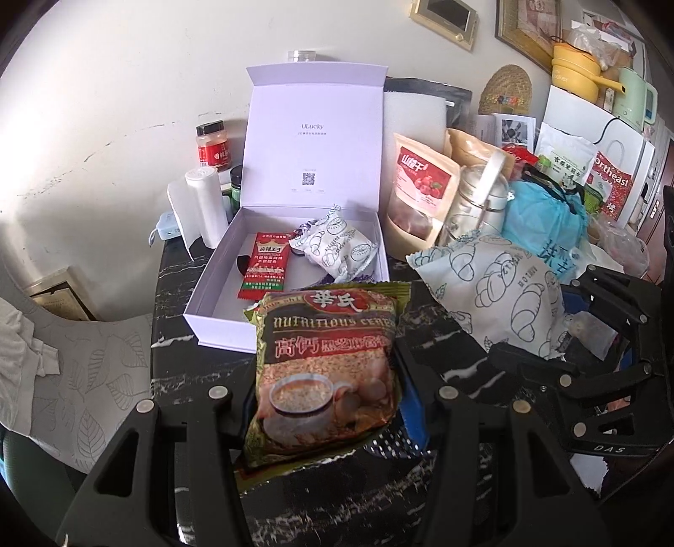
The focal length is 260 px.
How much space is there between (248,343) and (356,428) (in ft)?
0.758

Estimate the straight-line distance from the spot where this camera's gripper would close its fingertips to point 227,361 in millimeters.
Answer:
203

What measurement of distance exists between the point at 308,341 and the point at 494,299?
9.6 centimetres

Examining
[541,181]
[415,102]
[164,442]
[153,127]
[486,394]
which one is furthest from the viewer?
[153,127]

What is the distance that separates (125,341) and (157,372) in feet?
1.636

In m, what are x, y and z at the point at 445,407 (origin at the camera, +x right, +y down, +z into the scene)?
(0.036, 0.044, 0.070)

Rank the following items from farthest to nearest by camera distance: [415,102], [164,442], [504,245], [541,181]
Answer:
[415,102] → [541,181] → [504,245] → [164,442]

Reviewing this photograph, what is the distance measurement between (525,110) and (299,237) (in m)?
0.829

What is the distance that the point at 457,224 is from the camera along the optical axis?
0.338 meters

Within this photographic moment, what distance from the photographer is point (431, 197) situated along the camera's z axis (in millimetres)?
329

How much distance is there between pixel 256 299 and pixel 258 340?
9.82 inches

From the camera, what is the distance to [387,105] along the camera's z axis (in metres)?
0.368

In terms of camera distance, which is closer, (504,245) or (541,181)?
(504,245)

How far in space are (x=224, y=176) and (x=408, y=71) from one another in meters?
0.541

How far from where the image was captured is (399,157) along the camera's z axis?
1.201 ft

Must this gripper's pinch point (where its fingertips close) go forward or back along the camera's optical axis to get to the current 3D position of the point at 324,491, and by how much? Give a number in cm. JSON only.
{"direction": "forward", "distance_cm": 4.8}

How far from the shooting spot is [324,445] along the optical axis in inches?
2.65

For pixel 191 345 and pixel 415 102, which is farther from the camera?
pixel 415 102

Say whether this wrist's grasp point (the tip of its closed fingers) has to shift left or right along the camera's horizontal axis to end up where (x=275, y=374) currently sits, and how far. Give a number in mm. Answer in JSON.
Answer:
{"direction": "left", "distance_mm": 18}

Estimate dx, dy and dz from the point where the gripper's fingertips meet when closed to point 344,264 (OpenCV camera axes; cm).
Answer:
(1.4, -4.5, 20.7)

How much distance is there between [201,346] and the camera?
284mm

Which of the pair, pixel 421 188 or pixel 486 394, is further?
pixel 421 188

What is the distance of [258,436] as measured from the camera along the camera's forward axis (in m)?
0.064

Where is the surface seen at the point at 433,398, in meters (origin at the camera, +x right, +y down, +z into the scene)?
(0.034, 0.043, 0.075)

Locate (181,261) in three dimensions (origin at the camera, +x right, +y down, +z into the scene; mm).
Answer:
(-263, -19, 392)

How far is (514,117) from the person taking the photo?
488mm

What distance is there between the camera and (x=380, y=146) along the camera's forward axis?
38.1cm
